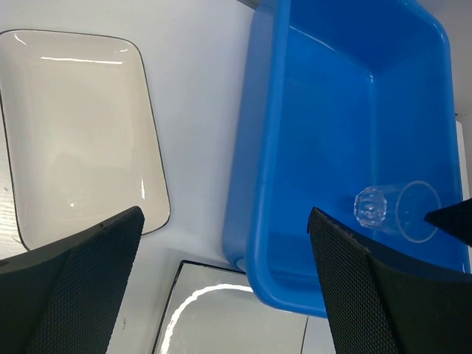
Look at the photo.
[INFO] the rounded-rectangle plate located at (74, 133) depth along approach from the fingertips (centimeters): 17.9
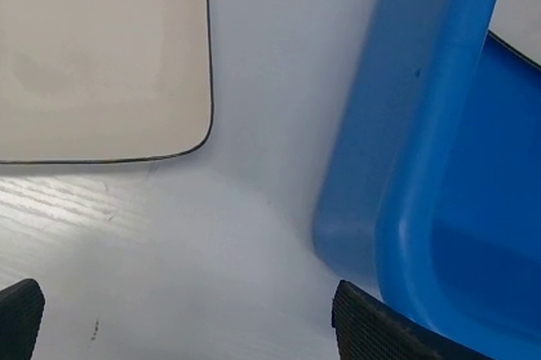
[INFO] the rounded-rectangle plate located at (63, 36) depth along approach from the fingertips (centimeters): 19.7
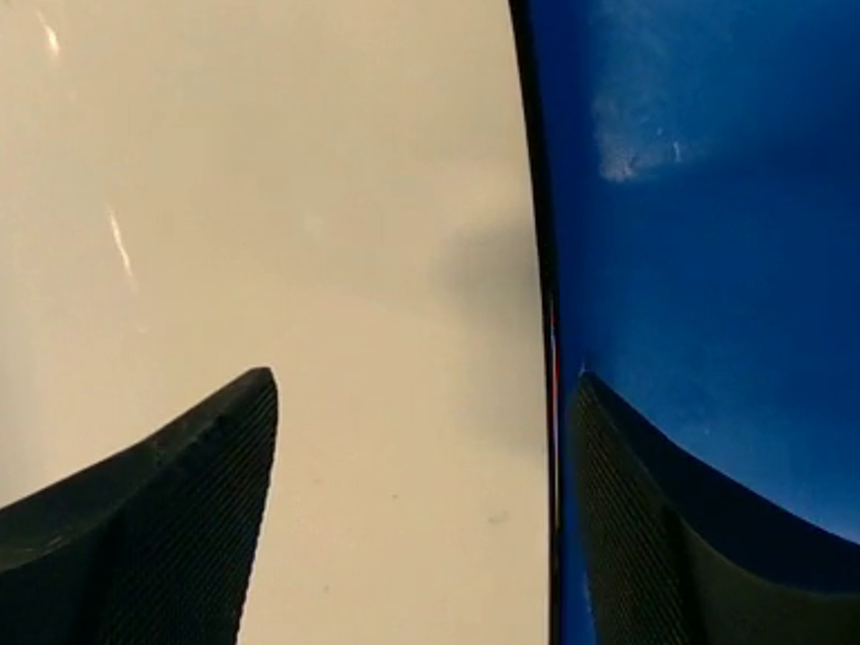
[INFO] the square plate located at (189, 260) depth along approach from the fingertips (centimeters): 6.6
